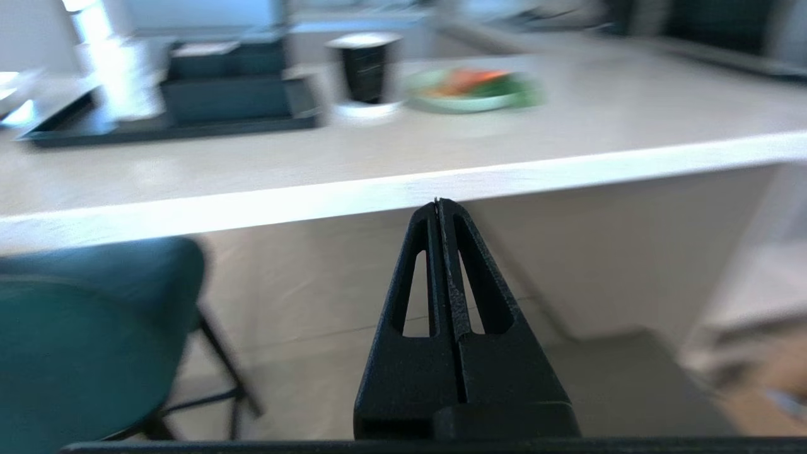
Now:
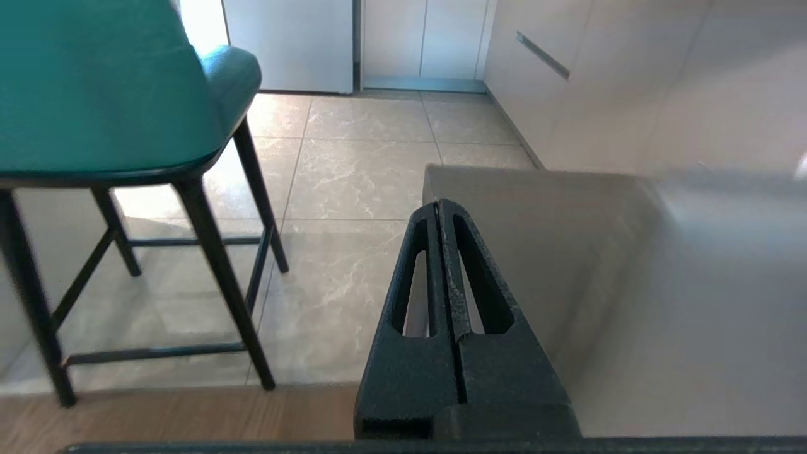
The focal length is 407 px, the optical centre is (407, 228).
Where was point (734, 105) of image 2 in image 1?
[670, 218]
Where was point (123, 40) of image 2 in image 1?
[64, 354]
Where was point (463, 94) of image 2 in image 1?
hidden
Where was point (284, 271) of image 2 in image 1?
[260, 415]
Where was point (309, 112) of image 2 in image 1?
hidden
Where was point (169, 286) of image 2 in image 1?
out of view
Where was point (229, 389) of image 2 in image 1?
out of view
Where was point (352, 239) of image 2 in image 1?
[325, 359]
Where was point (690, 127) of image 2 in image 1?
[634, 231]
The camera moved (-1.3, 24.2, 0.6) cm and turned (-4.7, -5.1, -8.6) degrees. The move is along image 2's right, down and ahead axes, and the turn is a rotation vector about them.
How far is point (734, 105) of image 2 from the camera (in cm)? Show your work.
In image 1: (670, 218)
Lens distortion: small
Without the rotation = (670, 218) rotated by (4.7, 5.1, 8.6) degrees = (726, 228)
Disparity in y = 228 - 105 = 123 px
Pixels from centre = 228 - 228 = 0 px
Depth = (focal length * move down - pixels from centre * move ahead) / disparity = (407 * 24.2 - 0 * 0.6) / 123 = (9849.4 - 0) / 123 = 9849.4 / 123 = 80.1 cm
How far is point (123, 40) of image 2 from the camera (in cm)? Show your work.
In image 1: (64, 354)
Lens distortion: small
Without the rotation = (64, 354) rotated by (4.7, 5.1, 8.6) degrees = (115, 266)
Disparity in y = 266 - 40 = 226 px
Pixels from centre = 266 - 228 = 38 px
Depth = (focal length * move down - pixels from centre * move ahead) / disparity = (407 * 24.2 - 38 * 0.6) / 226 = (9849.4 - 22.8) / 226 = 9826.6 / 226 = 43.5 cm
